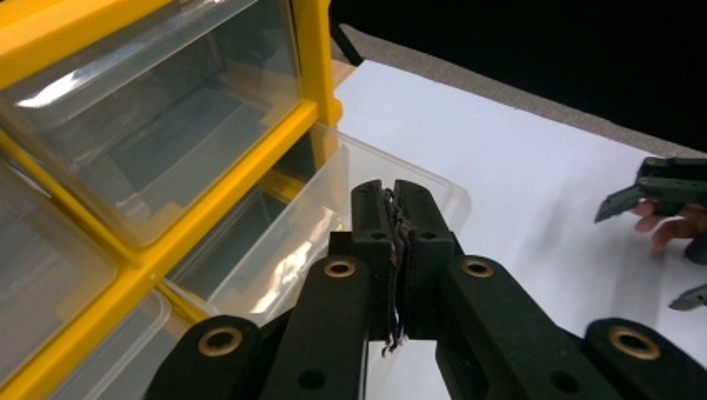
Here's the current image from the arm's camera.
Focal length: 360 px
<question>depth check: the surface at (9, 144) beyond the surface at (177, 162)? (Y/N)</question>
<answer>N</answer>
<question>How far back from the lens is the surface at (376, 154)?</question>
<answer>Approximately 8 inches</answer>
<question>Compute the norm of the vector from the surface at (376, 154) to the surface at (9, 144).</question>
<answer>Approximately 6 inches</answer>
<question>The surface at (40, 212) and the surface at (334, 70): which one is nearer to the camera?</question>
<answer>The surface at (40, 212)</answer>
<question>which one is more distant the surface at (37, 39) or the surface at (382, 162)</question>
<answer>The surface at (382, 162)</answer>
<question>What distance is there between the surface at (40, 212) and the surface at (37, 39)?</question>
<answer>Approximately 2 inches</answer>
